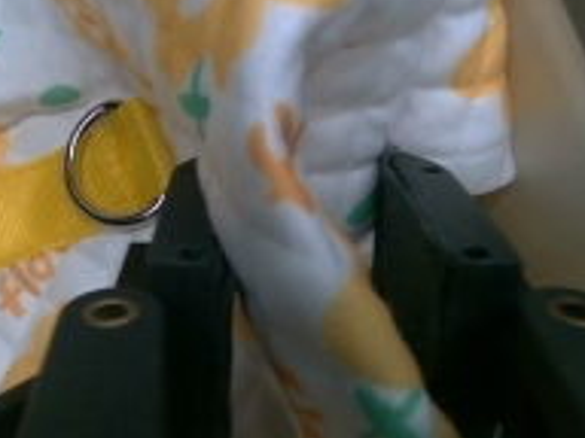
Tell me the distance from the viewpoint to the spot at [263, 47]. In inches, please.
2.7 in
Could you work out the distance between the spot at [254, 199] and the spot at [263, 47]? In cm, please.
1.6 cm
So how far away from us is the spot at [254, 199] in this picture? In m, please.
0.071 m
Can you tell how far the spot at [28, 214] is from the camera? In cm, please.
12.2 cm
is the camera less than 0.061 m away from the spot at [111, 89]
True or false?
false
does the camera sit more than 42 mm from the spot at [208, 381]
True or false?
true
